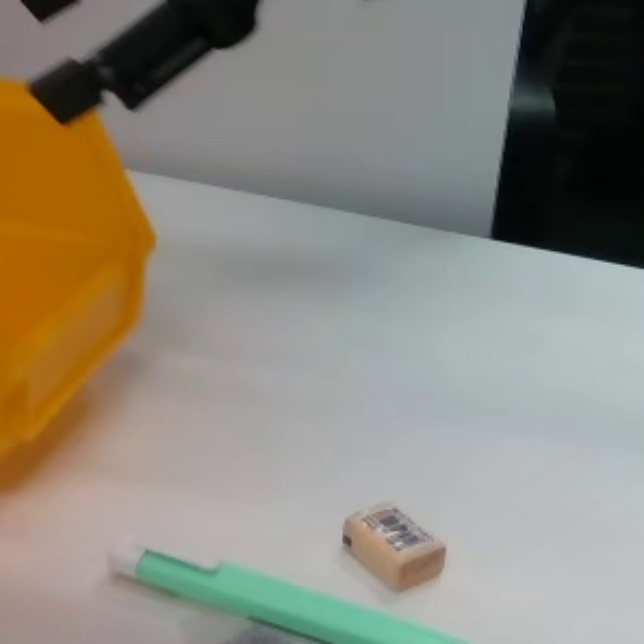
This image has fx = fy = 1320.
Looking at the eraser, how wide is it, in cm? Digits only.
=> 2.2
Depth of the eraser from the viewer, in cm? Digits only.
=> 45.6
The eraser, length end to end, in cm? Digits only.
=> 3.4
